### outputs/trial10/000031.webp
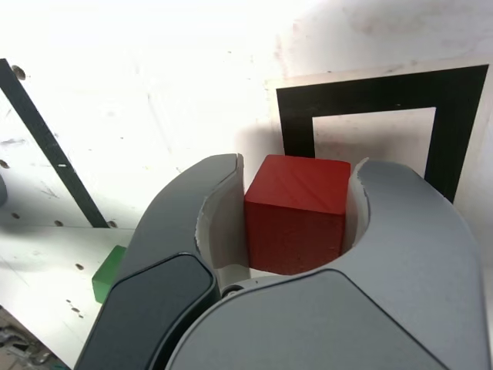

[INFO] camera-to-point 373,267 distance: 2.5 inches
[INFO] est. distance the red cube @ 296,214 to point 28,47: 7.6 inches
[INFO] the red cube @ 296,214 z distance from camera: 4.4 inches
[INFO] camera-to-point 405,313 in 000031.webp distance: 2.1 inches
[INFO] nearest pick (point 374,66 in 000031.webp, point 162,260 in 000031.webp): point 162,260 in 000031.webp
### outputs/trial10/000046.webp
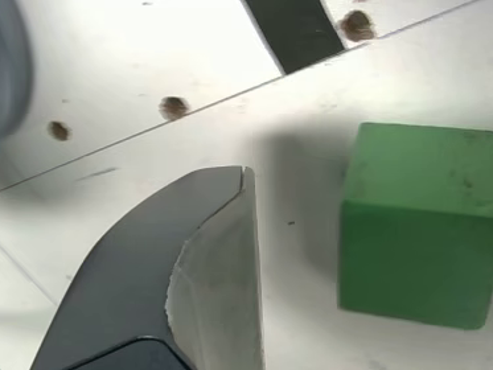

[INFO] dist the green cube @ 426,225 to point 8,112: 5.7 inches
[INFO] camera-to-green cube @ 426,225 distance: 4.8 inches
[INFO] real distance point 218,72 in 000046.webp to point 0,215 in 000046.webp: 5.4 inches
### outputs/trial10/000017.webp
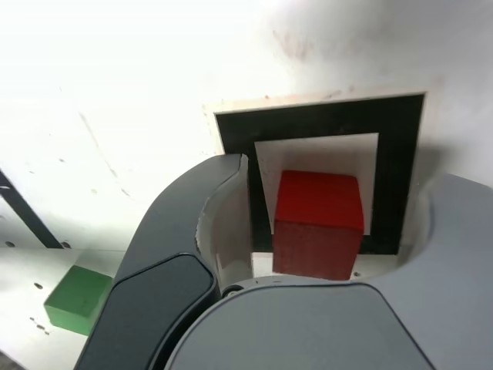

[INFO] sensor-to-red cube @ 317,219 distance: 5.4 inches
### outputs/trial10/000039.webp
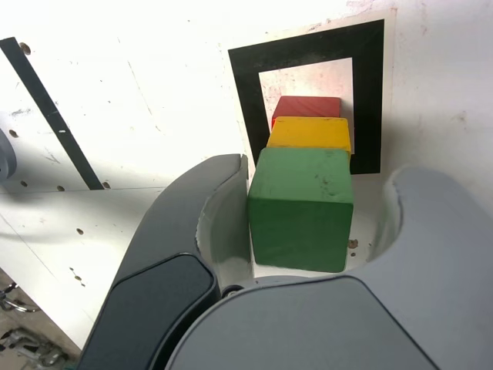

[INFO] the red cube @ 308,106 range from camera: 7.7 inches
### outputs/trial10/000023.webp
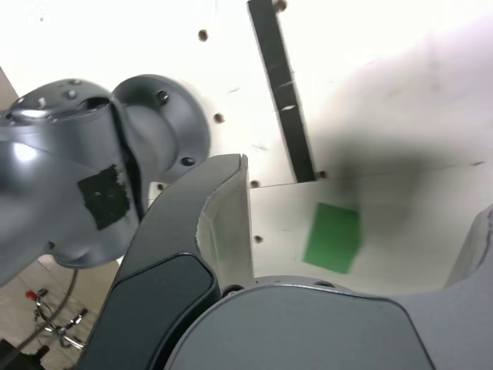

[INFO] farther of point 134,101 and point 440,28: point 134,101
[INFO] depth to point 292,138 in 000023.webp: 10.0 inches
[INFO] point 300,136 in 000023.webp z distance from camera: 9.9 inches
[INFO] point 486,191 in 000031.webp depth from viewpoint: 6.7 inches
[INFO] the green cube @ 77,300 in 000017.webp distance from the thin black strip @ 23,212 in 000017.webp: 3.3 inches
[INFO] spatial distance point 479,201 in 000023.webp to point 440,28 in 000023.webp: 5.2 inches
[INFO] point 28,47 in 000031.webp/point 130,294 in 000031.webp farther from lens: point 28,47 in 000031.webp
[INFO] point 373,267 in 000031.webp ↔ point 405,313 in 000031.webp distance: 0.4 inches
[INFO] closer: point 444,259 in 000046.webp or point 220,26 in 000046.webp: point 444,259 in 000046.webp
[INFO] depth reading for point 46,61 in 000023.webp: 11.5 inches
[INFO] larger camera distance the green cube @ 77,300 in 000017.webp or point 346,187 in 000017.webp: the green cube @ 77,300 in 000017.webp
